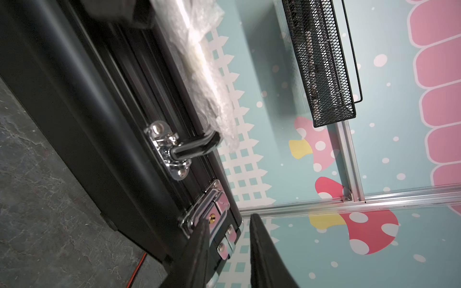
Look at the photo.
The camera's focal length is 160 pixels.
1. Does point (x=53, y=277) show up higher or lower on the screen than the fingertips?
lower
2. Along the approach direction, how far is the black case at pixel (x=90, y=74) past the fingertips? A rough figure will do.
about 2 cm
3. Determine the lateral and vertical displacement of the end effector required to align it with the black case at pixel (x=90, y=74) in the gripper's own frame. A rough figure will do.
left by 7 cm / up by 8 cm
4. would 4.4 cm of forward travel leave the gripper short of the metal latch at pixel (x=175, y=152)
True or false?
false
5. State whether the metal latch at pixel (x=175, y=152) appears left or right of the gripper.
left
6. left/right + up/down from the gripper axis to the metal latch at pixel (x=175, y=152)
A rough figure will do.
left by 3 cm / up by 4 cm
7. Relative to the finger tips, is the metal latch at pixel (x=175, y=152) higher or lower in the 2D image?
higher
